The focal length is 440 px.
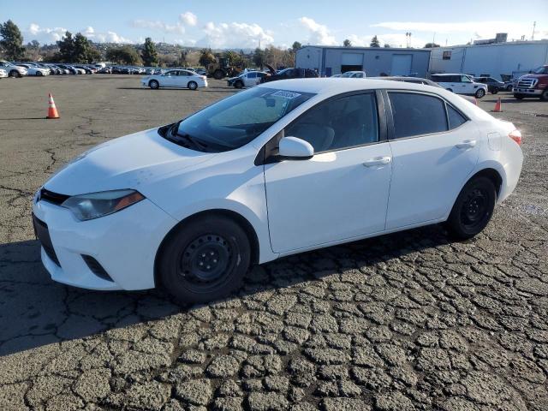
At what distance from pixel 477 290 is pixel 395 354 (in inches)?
49.4

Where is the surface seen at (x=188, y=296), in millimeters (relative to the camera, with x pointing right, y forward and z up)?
(-631, 3248, -675)

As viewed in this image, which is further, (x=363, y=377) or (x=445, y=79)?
(x=445, y=79)

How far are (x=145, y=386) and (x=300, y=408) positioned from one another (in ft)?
2.92

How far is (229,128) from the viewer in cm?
388

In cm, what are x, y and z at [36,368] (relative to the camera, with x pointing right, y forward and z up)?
(-142, 262, -97)

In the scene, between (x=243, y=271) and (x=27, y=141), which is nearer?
(x=243, y=271)

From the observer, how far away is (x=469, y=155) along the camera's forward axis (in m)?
4.27

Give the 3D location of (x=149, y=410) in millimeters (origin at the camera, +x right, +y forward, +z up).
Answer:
(-663, 2334, -1092)

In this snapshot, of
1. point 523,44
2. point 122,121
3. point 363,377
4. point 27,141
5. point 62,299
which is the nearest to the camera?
point 363,377

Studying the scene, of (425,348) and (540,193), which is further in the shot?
(540,193)

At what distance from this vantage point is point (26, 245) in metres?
4.22

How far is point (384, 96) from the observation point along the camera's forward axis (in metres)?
3.96

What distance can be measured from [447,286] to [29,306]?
3319 mm

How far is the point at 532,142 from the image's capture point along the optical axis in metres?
10.8

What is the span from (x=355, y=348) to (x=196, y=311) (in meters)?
1.19

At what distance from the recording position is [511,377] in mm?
2678

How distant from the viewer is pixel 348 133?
375 cm

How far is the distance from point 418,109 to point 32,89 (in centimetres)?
2911

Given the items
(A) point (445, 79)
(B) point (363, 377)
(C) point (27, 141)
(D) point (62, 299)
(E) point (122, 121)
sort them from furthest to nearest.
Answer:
(A) point (445, 79), (E) point (122, 121), (C) point (27, 141), (D) point (62, 299), (B) point (363, 377)

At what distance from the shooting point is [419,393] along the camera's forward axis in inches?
99.0

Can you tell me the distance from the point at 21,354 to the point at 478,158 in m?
4.16

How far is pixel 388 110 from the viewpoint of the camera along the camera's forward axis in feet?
12.9
